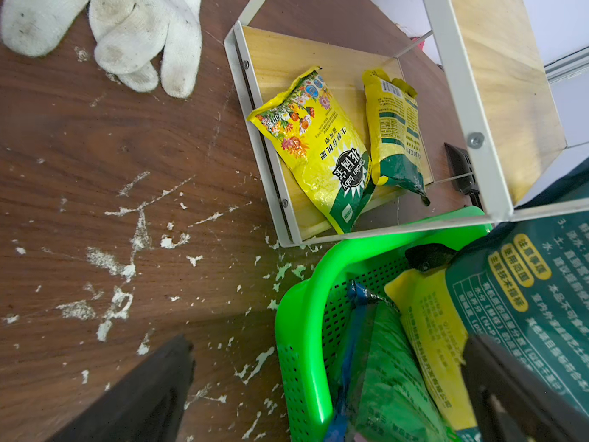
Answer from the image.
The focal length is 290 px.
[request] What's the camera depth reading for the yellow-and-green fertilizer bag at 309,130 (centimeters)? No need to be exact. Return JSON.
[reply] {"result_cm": 26}
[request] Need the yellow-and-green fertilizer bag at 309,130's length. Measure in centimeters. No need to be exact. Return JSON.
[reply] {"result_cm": 14}
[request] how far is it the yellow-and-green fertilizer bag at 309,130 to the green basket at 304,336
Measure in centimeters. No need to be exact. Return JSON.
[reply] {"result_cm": 16}
